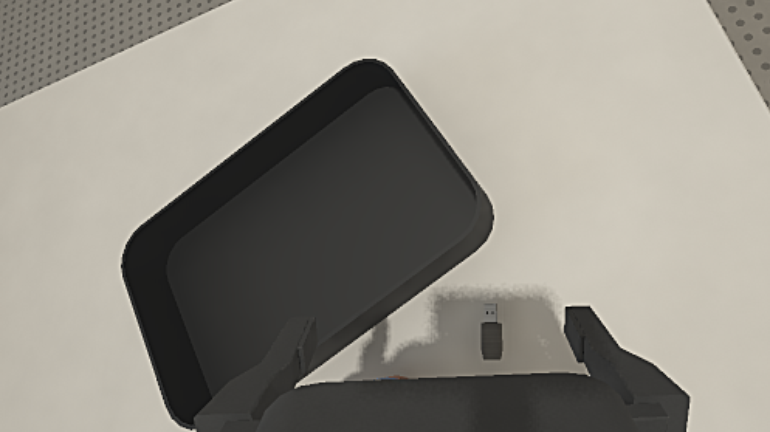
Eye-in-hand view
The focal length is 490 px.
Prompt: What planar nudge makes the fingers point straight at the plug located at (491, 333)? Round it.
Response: right 3cm and down 7cm

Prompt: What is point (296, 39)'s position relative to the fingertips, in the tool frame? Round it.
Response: left 12cm, up 11cm and forward 30cm

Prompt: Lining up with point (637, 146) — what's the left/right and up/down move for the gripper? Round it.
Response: right 14cm and up 4cm

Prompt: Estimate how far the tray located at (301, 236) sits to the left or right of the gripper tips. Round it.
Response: left 10cm

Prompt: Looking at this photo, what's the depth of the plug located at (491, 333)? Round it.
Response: 31cm

